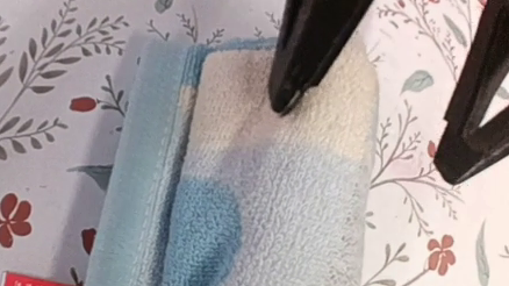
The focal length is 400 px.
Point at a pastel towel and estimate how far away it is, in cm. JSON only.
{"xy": [231, 238], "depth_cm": 9.2}
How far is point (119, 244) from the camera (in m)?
0.105
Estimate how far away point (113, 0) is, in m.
0.153
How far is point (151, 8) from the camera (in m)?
0.155
